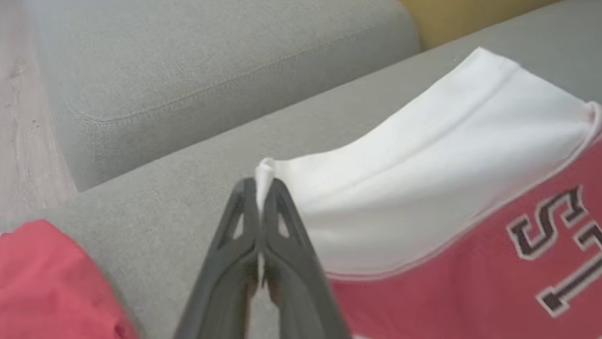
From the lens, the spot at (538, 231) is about 24 cm away.
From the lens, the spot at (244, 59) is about 48 cm away.
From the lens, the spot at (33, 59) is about 118 cm away.
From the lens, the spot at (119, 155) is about 43 cm away.
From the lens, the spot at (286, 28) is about 52 cm away.
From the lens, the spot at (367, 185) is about 13 cm away.
